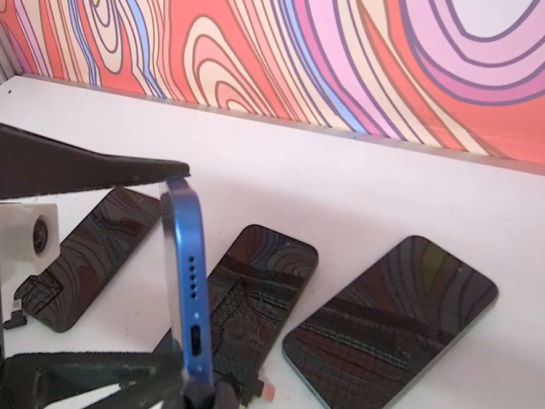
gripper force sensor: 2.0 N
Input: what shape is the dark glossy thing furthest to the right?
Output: a rectangle with rounded corners
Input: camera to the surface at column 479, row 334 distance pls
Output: around 31.8 centimeters
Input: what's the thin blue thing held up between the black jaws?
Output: a phone
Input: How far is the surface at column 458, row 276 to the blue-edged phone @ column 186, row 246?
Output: around 29.3 centimeters
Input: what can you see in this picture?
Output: a blue phone held in a black gripper, with dark phones or screens lying on a white surface in front of a colourful swirly backdrop.
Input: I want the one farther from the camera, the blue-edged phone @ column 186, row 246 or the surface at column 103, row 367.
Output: the surface at column 103, row 367
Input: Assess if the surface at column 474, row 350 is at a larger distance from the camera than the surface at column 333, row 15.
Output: no
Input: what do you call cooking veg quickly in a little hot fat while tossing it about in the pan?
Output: sautéing
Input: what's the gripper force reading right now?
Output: the gripper force sensor reads 2.0 N.
